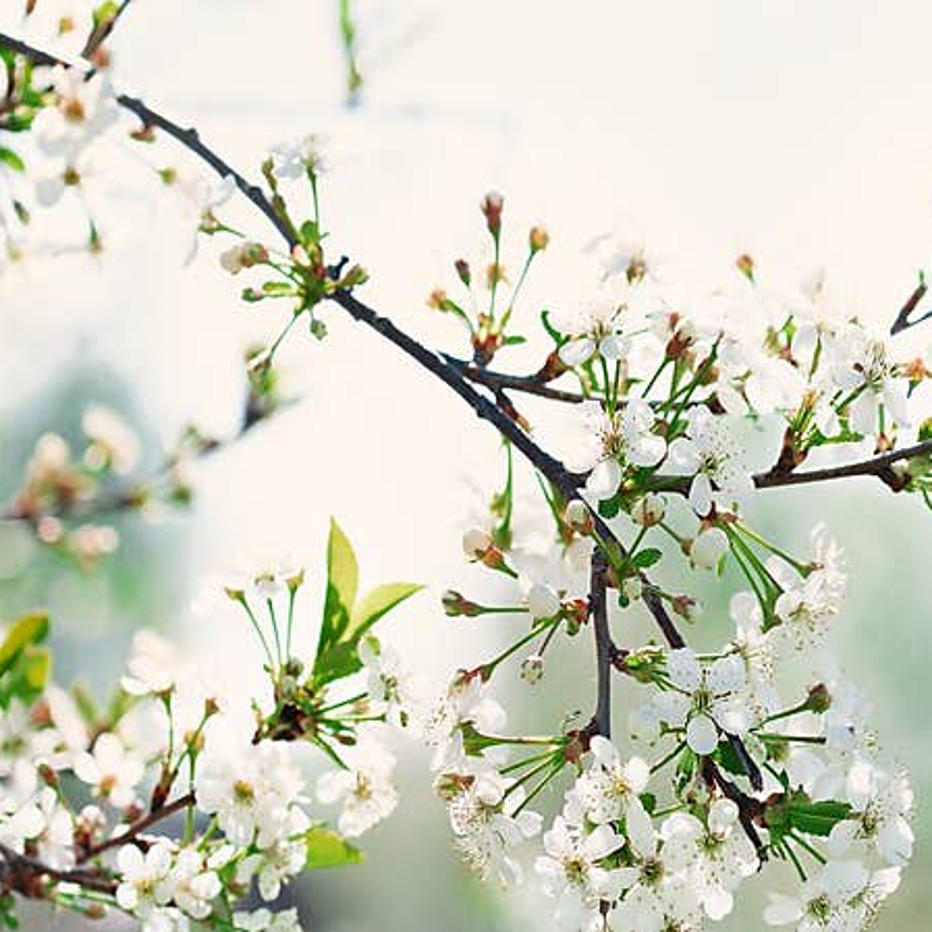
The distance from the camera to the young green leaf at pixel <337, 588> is 61.3cm.
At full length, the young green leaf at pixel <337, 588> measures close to 2.6cm.
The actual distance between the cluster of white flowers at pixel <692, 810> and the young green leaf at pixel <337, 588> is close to 10.1cm.
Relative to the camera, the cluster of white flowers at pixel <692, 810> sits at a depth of 55.7cm.
